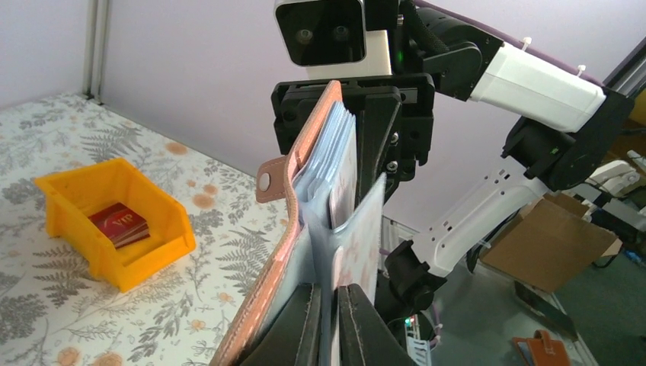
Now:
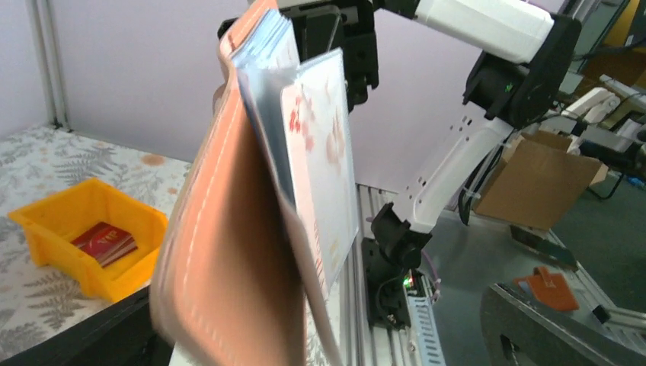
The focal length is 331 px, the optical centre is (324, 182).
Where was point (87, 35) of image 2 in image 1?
[139, 16]
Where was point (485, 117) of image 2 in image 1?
[525, 174]
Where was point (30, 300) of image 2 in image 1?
[37, 270]
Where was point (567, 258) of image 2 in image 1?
[568, 326]
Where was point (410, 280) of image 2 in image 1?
[411, 319]
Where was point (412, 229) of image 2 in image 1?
[430, 271]
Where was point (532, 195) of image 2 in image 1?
[542, 255]
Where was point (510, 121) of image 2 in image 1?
[549, 183]
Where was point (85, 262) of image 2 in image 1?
[102, 244]
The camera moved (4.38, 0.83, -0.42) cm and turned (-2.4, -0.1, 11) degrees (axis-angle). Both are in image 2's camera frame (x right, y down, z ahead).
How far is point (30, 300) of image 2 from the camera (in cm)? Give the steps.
Same point in image 1: (37, 270)
Lens distortion: small
Without the rotation = (37, 270) rotated by (2.4, 0.1, -11) degrees = (62, 307)
Parallax in x = 62 − 30 = 32 px
Pixels from centre = 62 − 324 = -262 px
Depth = (focal length × move right − pixels from centre × move ahead) ÷ parallax = (331 × 4.38 − (-262) × (-0.42)) ÷ 32 = (1449.78 − 110.04) ÷ 32 = 1339.74 ÷ 32 = 41.9 cm
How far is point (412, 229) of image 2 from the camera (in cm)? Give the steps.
Same point in image 1: (430, 271)
Lens distortion: small
Without the rotation = (430, 271) rotated by (2.4, 0.1, -11) degrees = (443, 235)
Parallax in x = 443 − 412 = 31 px
Pixels from centre = 443 − 324 = 119 px
Depth = (focal length × move right − pixels from centre × move ahead) ÷ parallax = (331 × 4.38 − 119 × (-0.42)) ÷ 31 = (1449.78 − (-49.98)) ÷ 31 = 1499.76 ÷ 31 = 48.4 cm
